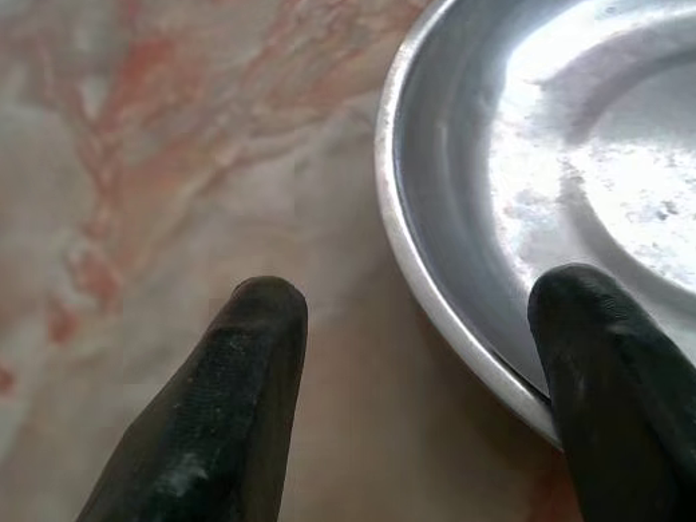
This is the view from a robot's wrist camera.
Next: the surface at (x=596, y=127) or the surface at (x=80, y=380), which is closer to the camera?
the surface at (x=596, y=127)

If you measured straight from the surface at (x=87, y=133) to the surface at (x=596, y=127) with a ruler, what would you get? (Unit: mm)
approximately 213 mm

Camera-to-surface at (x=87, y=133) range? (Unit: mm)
approximately 250 mm

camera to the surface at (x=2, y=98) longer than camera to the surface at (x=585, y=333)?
yes

